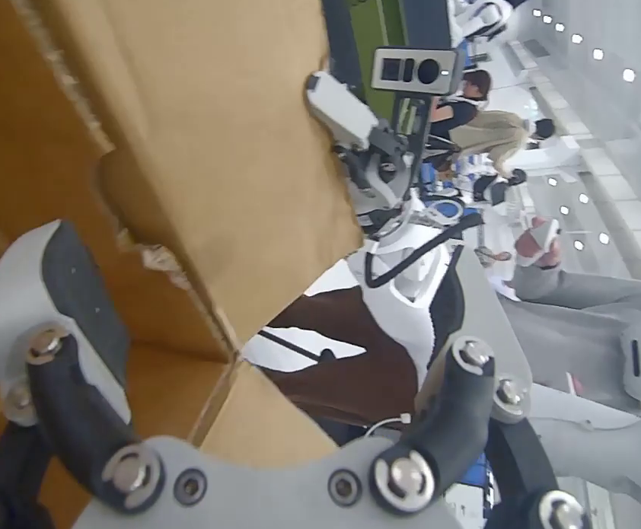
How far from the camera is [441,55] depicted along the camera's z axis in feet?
0.868

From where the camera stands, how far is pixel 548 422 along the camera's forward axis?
0.458 m

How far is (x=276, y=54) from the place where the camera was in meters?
0.174

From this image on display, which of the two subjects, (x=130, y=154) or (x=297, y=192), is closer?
(x=130, y=154)

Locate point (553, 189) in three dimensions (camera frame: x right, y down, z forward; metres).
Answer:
(3.620, -1.176, 5.940)

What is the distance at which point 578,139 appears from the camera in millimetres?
5969

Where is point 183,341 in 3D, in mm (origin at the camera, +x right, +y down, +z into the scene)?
(-83, 47, 216)

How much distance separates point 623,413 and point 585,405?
0.123 ft

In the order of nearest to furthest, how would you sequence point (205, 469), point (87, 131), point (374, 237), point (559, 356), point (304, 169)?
point (205, 469)
point (87, 131)
point (304, 169)
point (374, 237)
point (559, 356)

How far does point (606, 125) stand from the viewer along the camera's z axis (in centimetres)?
593.0

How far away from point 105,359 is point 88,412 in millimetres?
20

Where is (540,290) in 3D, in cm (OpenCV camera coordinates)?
(53.1, 6.1, 94.5)

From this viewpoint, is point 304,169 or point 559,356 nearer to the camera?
point 304,169

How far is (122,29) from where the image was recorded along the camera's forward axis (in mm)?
117

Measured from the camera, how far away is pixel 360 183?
0.807 ft

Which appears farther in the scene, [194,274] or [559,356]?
[559,356]

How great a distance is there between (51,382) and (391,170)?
0.228 metres

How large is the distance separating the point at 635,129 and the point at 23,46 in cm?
766.5

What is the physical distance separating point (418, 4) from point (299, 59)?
1034 millimetres

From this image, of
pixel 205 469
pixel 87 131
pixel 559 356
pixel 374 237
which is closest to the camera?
pixel 205 469

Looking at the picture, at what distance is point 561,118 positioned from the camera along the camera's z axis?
6.044 m

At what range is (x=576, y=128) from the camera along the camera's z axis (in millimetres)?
6029
